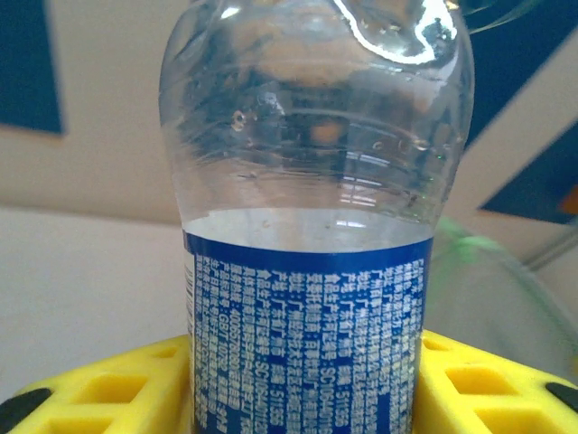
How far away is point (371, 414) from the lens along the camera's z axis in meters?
0.058

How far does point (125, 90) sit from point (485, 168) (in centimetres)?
53.2

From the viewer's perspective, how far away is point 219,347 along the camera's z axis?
0.195 ft

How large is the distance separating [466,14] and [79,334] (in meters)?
0.566

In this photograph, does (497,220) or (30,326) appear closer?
(30,326)

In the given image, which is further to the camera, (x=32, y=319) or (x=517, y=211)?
(x=517, y=211)

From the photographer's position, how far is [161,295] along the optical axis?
48.3 centimetres

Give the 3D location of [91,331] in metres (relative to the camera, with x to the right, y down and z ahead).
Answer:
(-0.239, 0.139, 0.425)

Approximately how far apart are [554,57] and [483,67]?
0.292ft

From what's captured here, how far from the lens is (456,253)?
1.046 ft

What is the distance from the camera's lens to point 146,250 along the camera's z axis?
20.38 inches

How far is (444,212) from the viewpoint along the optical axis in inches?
25.44

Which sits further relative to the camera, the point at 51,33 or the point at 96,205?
the point at 96,205

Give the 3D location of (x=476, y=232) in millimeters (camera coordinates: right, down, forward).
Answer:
(378, 33, 714)

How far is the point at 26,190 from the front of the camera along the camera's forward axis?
1.575 feet

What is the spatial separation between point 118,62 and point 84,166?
16.4cm

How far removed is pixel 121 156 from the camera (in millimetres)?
461
